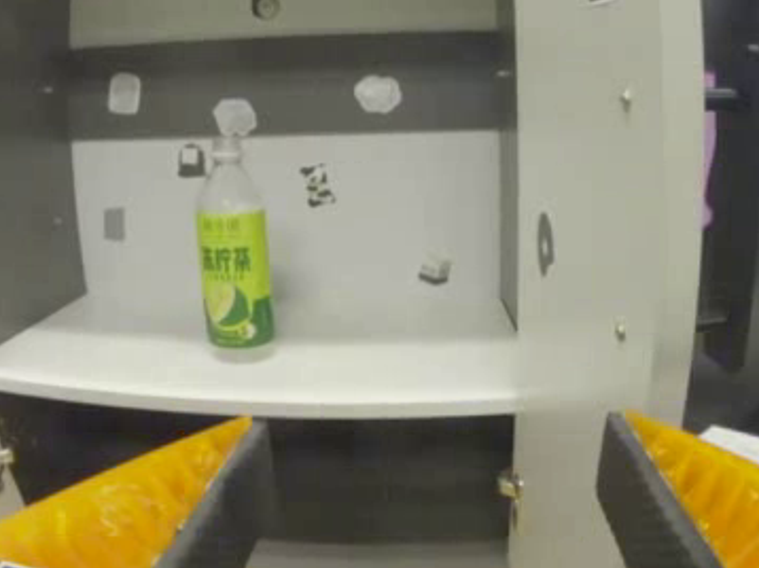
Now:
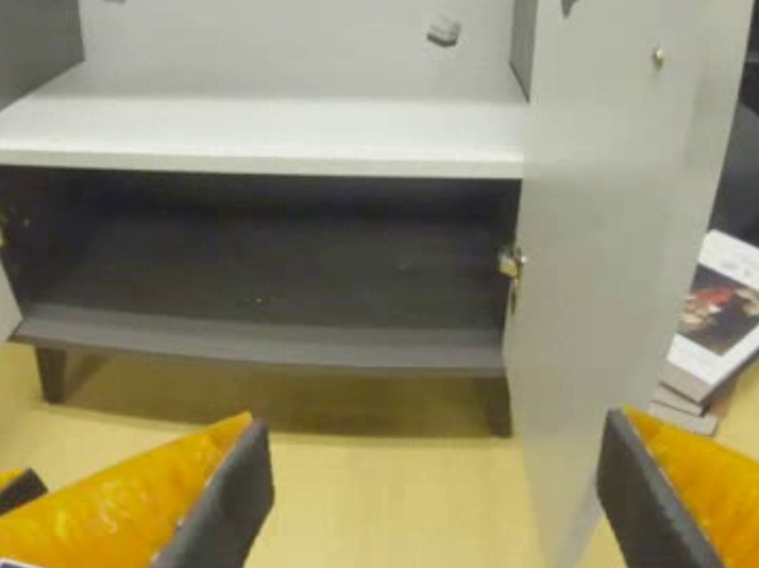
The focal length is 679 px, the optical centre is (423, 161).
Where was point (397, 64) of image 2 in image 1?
[390, 306]
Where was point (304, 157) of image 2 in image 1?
[304, 402]
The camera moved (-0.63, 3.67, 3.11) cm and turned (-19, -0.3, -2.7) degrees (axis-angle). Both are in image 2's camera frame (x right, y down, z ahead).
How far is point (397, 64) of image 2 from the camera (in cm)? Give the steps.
Match in image 1: (390, 306)
Lens distortion: too large to triangulate
Depth by eye ≈ 70.4 cm
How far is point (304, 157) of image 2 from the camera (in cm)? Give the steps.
Match in image 1: (304, 402)
Lens distortion: too large to triangulate
Depth by eye ≈ 47.7 cm
